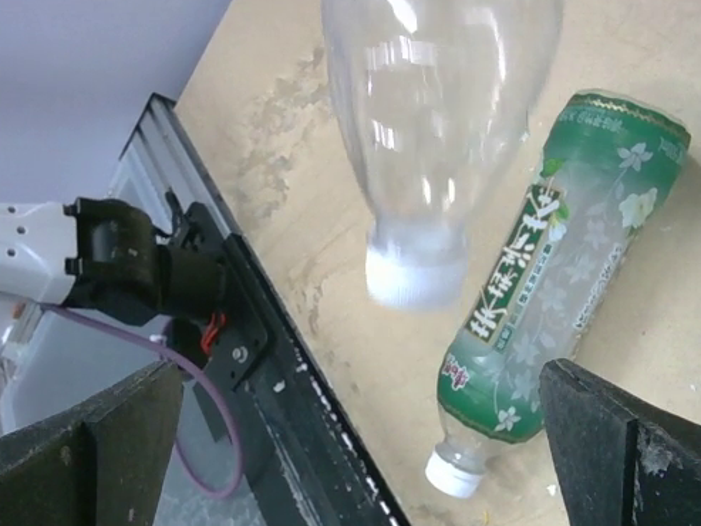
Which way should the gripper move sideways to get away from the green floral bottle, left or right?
left

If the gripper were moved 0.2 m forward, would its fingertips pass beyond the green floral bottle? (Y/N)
Y

